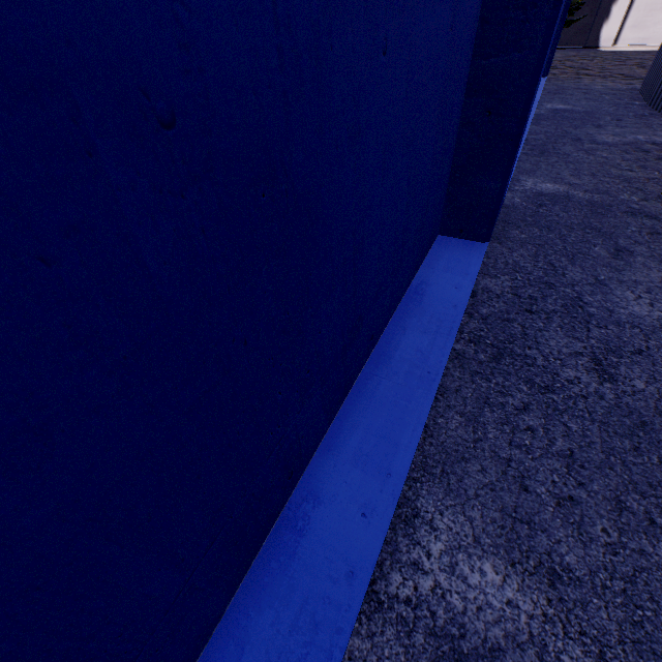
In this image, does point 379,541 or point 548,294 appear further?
point 548,294

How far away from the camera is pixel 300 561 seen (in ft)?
4.96

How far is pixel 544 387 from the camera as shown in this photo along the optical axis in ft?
7.06

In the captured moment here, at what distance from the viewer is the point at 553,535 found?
1567 millimetres

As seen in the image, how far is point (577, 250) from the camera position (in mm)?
3244

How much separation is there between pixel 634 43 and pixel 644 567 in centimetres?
2016

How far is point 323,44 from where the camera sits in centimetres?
89

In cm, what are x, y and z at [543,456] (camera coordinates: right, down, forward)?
(118, 70, 183)

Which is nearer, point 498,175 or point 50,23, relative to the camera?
point 50,23

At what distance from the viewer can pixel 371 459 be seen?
1.83m

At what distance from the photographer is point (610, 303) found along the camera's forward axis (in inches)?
106

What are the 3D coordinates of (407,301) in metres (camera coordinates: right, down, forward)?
(0.64, -0.25, 2.78)

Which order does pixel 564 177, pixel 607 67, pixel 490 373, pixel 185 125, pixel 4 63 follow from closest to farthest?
pixel 4 63 → pixel 185 125 → pixel 490 373 → pixel 564 177 → pixel 607 67

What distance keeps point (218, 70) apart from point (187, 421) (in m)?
0.77

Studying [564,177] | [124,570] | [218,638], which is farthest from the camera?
[564,177]

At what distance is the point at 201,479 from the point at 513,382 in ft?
6.60

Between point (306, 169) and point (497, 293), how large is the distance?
2.40 metres

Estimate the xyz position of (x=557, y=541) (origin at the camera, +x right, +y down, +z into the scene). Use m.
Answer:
(1.06, 0.98, 1.55)

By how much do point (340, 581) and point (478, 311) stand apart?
6.95 feet

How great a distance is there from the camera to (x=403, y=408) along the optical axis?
6.73ft

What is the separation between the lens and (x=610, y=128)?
593cm

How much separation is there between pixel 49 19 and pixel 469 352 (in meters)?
2.47

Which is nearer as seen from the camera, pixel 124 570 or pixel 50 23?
pixel 50 23
